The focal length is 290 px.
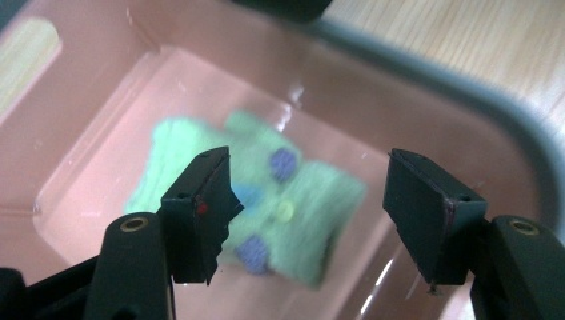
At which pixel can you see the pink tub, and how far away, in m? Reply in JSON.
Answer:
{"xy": [413, 114], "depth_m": 0.125}

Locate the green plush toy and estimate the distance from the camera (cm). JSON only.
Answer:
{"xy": [260, 200], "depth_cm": 14.5}

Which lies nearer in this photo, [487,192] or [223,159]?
[223,159]

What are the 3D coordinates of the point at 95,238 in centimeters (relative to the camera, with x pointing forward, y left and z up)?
(19.9, 13.0, -5.4)

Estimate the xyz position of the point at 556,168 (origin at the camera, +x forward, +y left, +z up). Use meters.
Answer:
(0.087, -0.083, -0.003)

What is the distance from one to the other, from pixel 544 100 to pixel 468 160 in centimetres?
10.5

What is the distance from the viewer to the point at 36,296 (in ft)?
0.183

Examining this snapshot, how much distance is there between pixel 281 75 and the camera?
0.168 meters

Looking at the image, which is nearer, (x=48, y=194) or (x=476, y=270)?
(x=476, y=270)

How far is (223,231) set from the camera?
0.294 feet

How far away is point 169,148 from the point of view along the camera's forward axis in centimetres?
14.3

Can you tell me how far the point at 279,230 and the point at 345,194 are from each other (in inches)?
1.49

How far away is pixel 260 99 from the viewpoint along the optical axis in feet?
0.670

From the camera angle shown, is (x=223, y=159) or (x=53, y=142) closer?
(x=223, y=159)

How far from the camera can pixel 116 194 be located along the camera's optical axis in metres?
0.206

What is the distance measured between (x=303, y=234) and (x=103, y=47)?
192 millimetres

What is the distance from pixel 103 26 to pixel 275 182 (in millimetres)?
167

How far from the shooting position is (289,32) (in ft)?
0.415

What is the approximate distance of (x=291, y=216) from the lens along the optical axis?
14.4 cm
